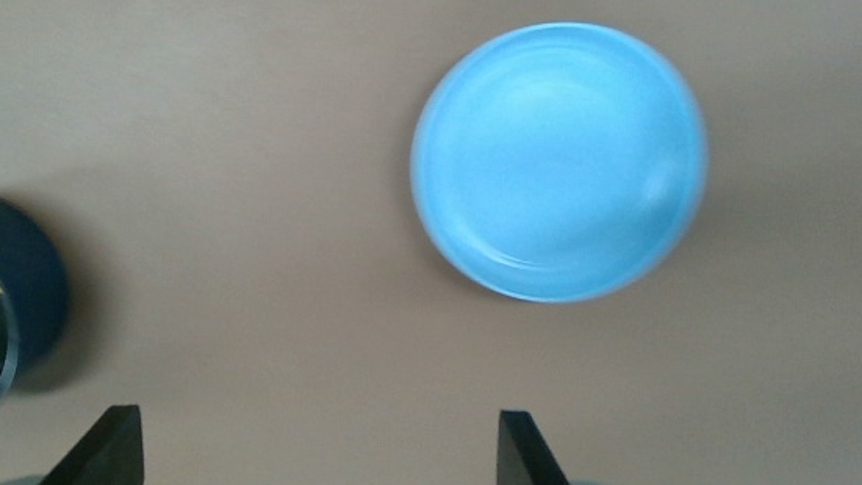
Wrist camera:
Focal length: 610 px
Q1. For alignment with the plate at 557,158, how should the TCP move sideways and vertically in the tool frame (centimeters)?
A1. right by 15.5, up by 5.8

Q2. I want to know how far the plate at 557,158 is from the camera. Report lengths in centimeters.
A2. 44.5

